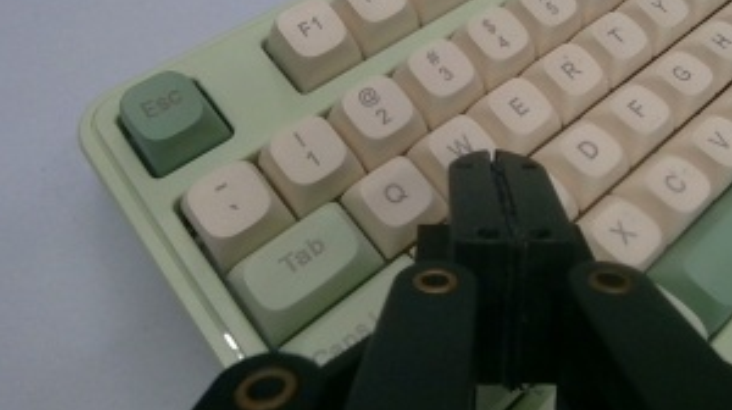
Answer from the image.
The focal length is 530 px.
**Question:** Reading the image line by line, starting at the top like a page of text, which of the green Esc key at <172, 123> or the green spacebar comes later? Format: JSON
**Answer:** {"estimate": "the green spacebar"}

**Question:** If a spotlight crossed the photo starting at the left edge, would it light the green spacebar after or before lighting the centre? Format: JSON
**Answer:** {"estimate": "after"}

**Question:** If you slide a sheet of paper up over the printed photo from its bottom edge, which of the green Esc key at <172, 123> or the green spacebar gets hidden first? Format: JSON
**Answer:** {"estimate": "the green spacebar"}

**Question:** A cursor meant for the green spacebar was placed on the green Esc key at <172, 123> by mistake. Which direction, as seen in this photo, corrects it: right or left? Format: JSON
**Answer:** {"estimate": "right"}

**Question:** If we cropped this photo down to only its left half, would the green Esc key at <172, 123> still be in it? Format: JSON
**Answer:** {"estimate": "yes"}

